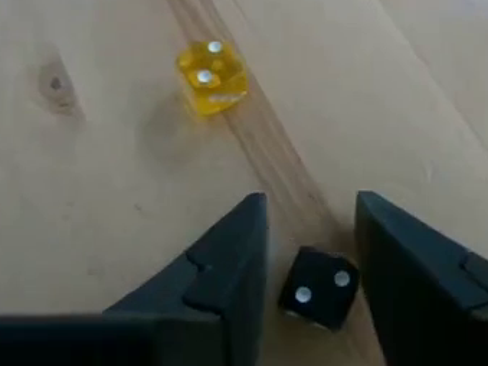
(1) With the wrist camera held in place, toward which side should the tiny black die at (x=318, y=287) be moved to centre it horizontally in the image?
Solution: left
(2) Which way must the tiny black die at (x=318, y=287) move to reach the tiny yellow die at (x=209, y=75), left or right?
Solution: left
(3) Should the tiny black die at (x=318, y=287) go down or up in the frame in order to reach the tiny yellow die at (x=209, y=75)?
Solution: up
(4) Would the tiny black die at (x=318, y=287) turn out too wide for fingers spreading to 30 mm? Write 1 for yes and 0 for no.
Solution: 0
